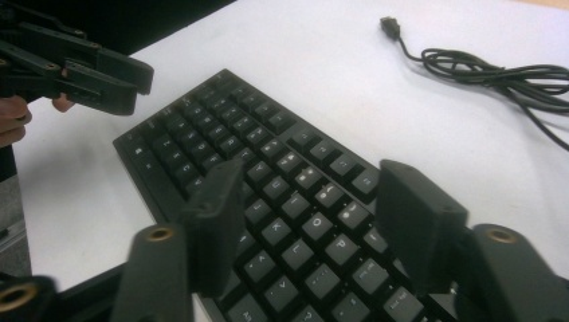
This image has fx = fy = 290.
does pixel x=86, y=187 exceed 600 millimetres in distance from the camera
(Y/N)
N
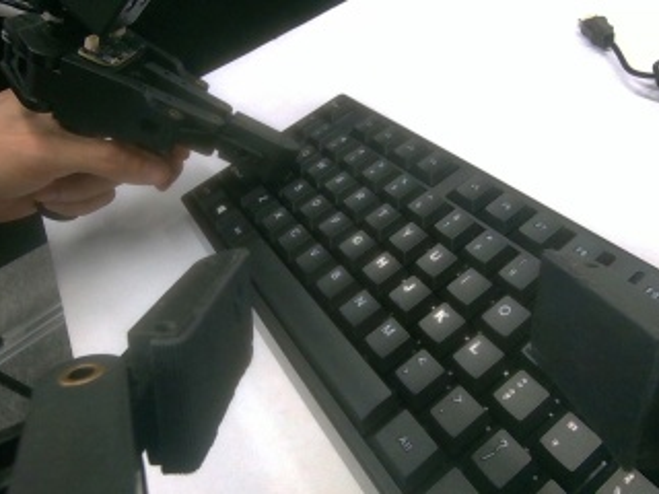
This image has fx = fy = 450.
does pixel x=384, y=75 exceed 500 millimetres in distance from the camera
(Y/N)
N
